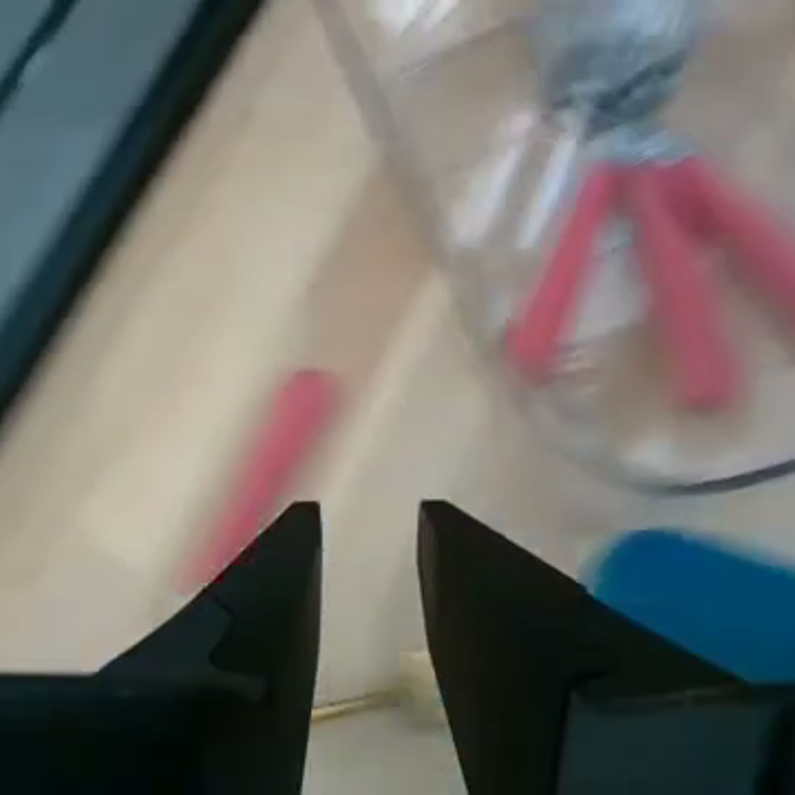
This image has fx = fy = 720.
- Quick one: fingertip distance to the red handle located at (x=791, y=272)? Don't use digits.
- Nine inches.
